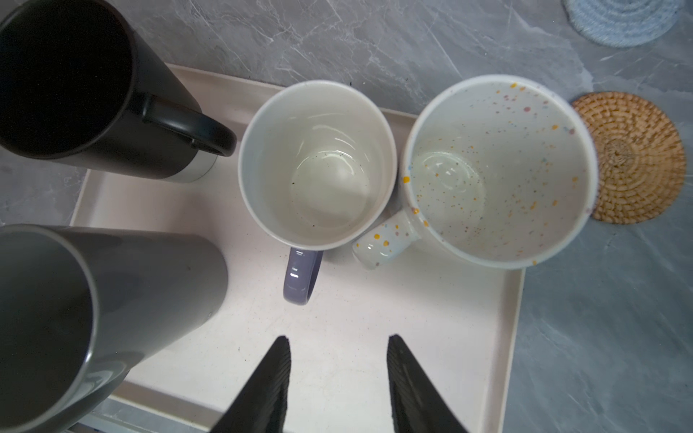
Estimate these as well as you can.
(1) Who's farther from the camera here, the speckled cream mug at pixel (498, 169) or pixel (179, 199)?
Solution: Pixel (179, 199)
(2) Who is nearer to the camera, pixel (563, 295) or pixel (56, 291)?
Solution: Pixel (56, 291)
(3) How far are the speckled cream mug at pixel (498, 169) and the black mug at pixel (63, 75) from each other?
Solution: 11.9 inches
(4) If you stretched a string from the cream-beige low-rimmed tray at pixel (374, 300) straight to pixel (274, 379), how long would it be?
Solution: 5.6 inches
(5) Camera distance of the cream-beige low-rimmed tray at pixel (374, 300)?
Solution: 8.0 inches
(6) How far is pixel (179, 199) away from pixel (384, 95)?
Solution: 8.2 inches
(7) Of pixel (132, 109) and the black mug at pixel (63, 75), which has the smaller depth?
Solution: Pixel (132, 109)
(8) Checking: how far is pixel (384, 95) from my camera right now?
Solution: 8.9 inches
